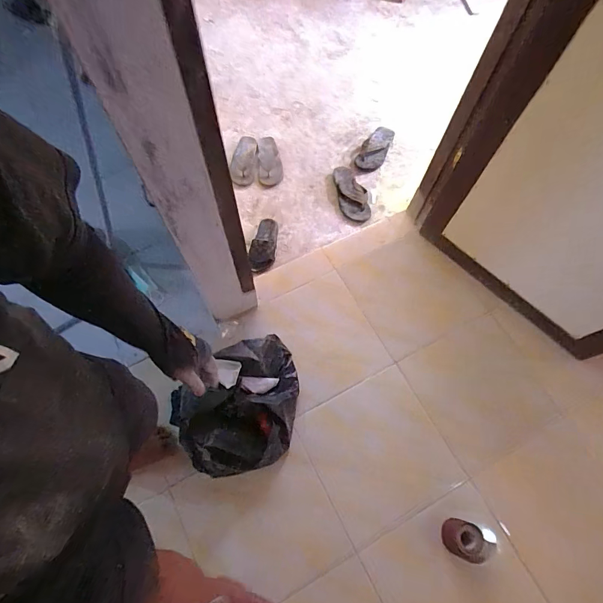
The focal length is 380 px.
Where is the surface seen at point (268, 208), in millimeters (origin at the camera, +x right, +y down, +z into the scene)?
(-135, -379, 1544)

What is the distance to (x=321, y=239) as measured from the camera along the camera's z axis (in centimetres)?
148.5

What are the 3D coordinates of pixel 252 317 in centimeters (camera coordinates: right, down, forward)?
(-17.1, 5.6, 133.1)

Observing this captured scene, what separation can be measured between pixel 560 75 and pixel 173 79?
2.833ft

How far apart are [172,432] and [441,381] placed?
34.88 inches

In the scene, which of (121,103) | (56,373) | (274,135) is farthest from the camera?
(274,135)

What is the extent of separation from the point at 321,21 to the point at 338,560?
235.8 centimetres

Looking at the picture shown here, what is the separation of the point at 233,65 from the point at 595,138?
163.1 centimetres

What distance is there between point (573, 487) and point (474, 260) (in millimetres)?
781

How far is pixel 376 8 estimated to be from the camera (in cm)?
216.0

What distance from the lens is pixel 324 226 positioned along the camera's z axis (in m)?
1.503

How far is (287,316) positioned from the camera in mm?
1343

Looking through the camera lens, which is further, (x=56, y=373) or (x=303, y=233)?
(x=303, y=233)

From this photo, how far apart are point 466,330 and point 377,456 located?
55.0 centimetres

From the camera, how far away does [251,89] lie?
1.830m

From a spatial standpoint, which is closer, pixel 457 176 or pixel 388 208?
pixel 457 176

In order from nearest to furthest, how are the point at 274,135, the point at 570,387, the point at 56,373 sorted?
the point at 56,373 < the point at 570,387 < the point at 274,135

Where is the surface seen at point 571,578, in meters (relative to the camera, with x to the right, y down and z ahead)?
(0.799, 0.820, 1.126)

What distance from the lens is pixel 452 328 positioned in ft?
4.475

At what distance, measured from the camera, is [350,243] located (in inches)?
58.10

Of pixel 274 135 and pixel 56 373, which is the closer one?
pixel 56 373

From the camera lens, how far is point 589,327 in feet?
3.957

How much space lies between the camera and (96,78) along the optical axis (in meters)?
0.488
